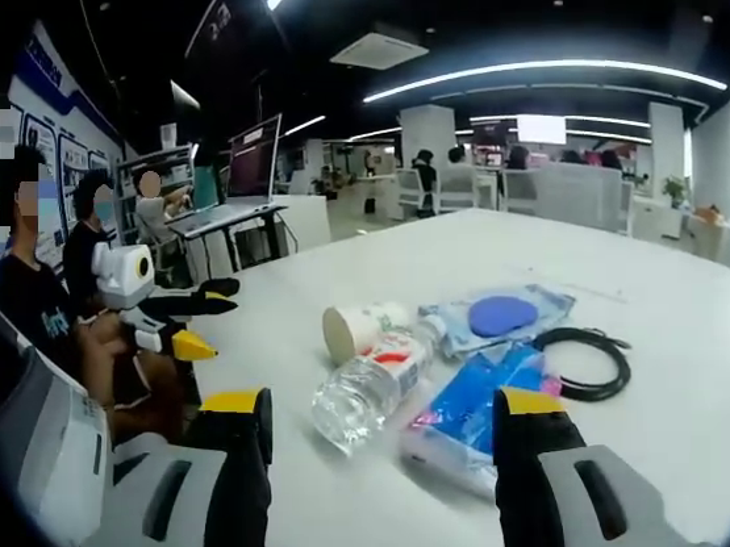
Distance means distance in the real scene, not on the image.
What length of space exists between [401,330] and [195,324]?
1.220 ft

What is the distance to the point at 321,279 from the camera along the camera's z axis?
1.868ft

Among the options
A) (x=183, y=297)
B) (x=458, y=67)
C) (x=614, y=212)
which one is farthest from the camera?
(x=458, y=67)

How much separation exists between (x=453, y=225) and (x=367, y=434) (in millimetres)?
837

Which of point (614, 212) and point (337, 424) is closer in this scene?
point (337, 424)

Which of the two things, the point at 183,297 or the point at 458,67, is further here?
the point at 458,67

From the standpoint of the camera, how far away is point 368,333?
27.7cm

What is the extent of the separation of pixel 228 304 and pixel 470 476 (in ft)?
0.981

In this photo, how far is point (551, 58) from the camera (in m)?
2.315

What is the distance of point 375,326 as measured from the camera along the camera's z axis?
0.286 m

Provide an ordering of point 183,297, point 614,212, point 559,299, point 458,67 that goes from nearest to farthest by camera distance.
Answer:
point 183,297 → point 559,299 → point 614,212 → point 458,67

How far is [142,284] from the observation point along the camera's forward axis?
25.0 centimetres

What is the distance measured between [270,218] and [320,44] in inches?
131.47

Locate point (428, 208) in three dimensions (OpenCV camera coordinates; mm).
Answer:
(834, -863, 3555)

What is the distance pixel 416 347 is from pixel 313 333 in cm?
18.3

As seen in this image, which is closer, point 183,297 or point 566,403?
point 566,403

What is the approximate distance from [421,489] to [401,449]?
4.3 centimetres

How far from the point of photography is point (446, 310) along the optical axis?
1.174 ft

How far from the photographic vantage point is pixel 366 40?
246.9cm

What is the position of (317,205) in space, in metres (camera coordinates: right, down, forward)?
(-0.371, -0.526, 2.106)

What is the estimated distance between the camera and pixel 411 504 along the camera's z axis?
150mm

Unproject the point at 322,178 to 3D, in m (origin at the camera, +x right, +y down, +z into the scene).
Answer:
(-0.830, -1.848, 5.154)

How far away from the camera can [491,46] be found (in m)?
2.523
